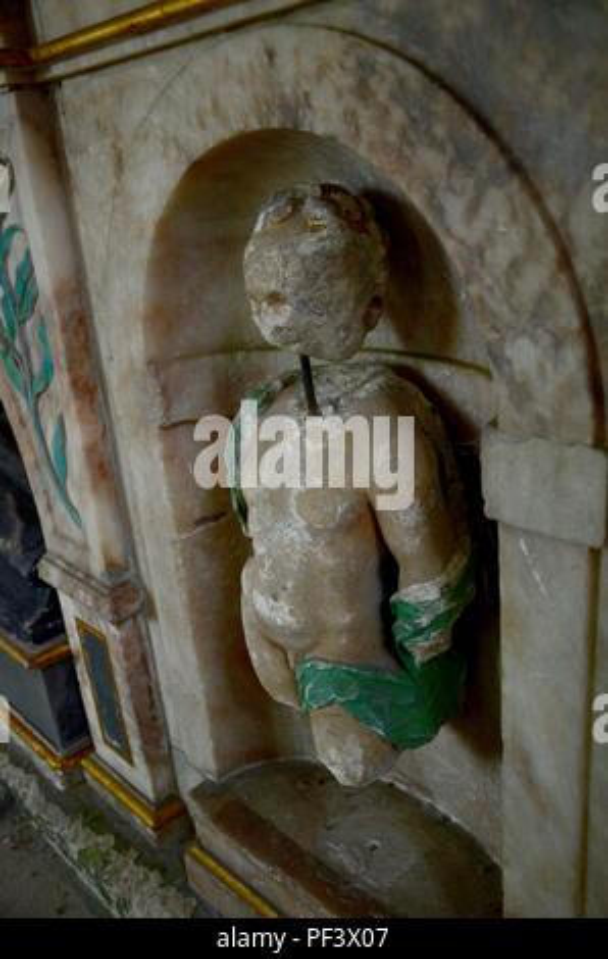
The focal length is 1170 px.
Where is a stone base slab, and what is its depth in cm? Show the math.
Position in the image: (329, 851)
Edge pixels: (198, 831), (496, 876)
Size in the image = sqrt((496 - 198)**2 + (876 - 831)**2) = 301 px
True size ~ 28.9 cm
Distance from the camera = focal length * true size / size in the image = 1170 * 28.9 / 301 = 112.3 cm
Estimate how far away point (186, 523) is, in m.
1.12
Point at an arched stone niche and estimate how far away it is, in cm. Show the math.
Position in the image: (433, 333)
Edge pixels: (286, 27), (494, 847)
Size in the image = sqrt((494 - 286)**2 + (847 - 27)**2) = 846 px
True size ~ 67.1 cm
Distance from the camera = focal length * true size / size in the image = 1170 * 67.1 / 846 = 92.8 cm
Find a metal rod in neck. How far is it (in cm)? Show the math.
Position in the image: (309, 386)
Edge pixels: (302, 354), (315, 415)
Size in the image = sqrt((315 - 302)**2 + (415 - 354)**2) = 62 px
True size ~ 4.9 cm
Distance from the camera = focal length * true size / size in the image = 1170 * 4.9 / 62 = 92.5 cm
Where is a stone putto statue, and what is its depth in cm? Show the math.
Position in the image: (339, 543)
Edge pixels: (311, 184), (376, 776)
Size in the image = sqrt((376 - 311)**2 + (776 - 184)**2) = 596 px
True size ~ 46.7 cm
Distance from the camera = focal length * true size / size in the image = 1170 * 46.7 / 596 = 91.7 cm
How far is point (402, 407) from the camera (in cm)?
89.6
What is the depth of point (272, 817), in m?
1.16
